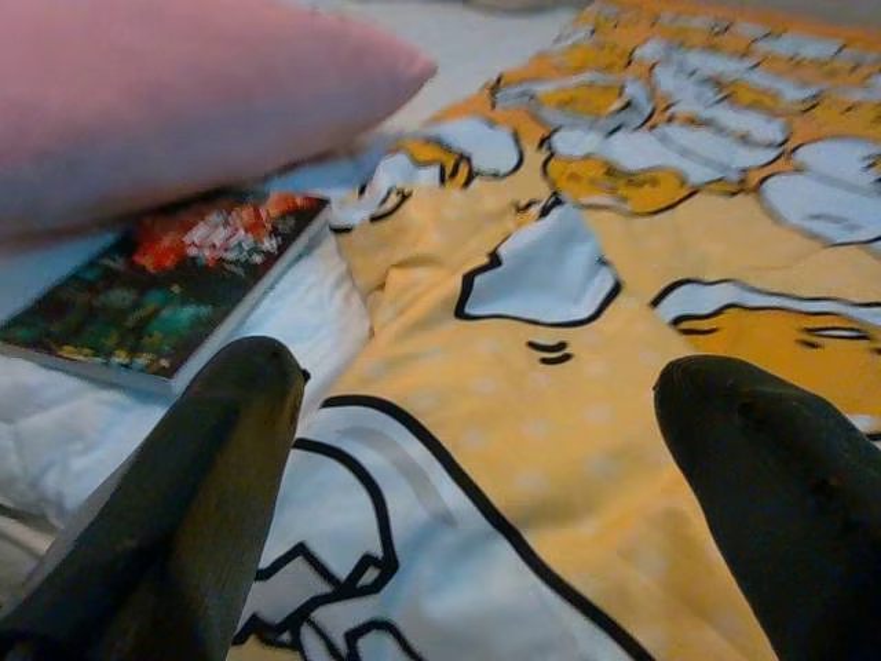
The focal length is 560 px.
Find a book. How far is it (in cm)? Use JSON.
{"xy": [142, 316], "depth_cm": 33.9}
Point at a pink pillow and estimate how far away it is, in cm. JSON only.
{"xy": [139, 103], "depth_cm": 36.9}
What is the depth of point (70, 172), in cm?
35.8
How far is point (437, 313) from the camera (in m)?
0.289
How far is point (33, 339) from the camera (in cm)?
33.3
